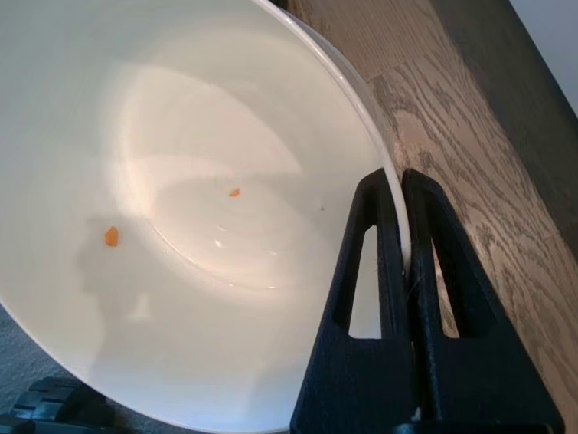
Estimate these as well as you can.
Let me know the depth of the spot at pixel [438, 122]. 26.3 inches.
Work out how far the spot at pixel [543, 241] is from the camera's viewpoint. 24.8 inches.
Quick check: how far is the spot at pixel [438, 122] from the spot at pixel [513, 276]? 9.2 inches.
what depth is the spot at pixel [560, 292] at 24.5 inches.
